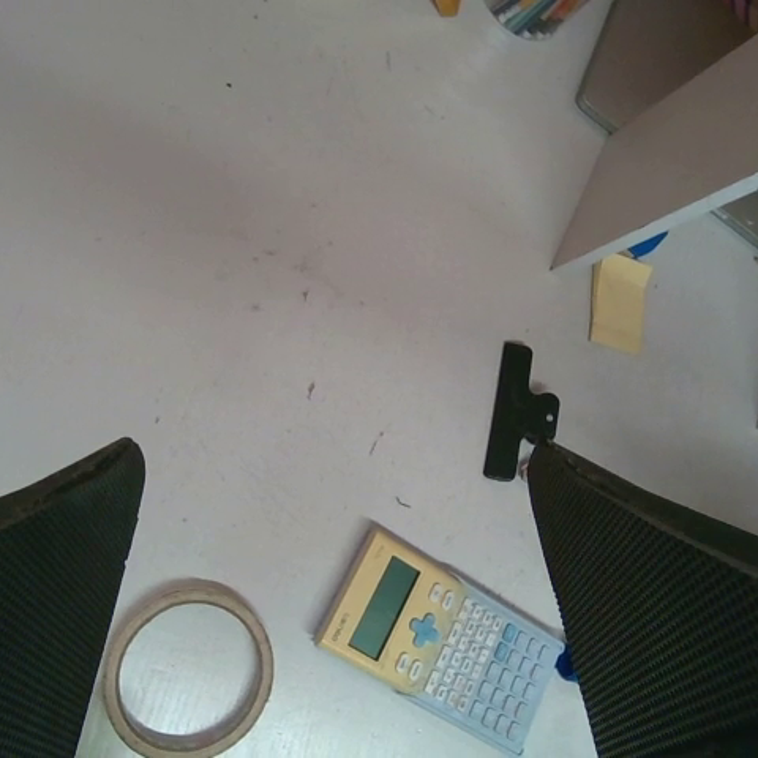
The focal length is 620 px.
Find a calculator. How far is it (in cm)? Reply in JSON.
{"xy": [424, 630], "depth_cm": 38.7}
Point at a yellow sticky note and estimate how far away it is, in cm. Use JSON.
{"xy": [619, 277], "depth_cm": 49.8}
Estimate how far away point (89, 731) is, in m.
0.329
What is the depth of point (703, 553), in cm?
7.9
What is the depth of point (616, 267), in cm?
49.6
